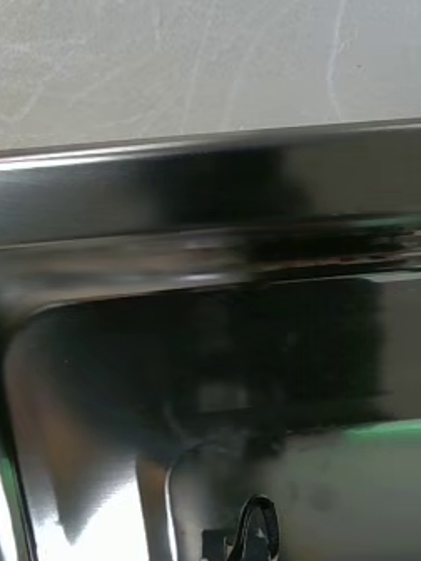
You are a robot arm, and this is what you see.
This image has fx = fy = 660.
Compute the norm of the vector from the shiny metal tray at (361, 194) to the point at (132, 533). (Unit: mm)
The estimated distance from the point at (132, 533) to the shiny metal tray at (361, 194) is 86mm.
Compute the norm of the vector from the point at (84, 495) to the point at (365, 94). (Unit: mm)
The estimated distance from the point at (365, 94) to the point at (84, 495) is 91mm.
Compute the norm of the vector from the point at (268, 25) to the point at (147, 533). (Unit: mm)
The estimated distance from the point at (147, 533) to the point at (268, 25) is 98mm.
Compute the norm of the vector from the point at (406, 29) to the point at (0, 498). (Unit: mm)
The estimated distance from the point at (0, 498) to the point at (406, 29) is 113mm.
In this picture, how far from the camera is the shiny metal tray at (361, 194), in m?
The shiny metal tray at (361, 194) is at a depth of 0.084m.
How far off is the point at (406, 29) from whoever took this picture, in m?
Measured from the camera, the point at (406, 29) is 0.108m away.
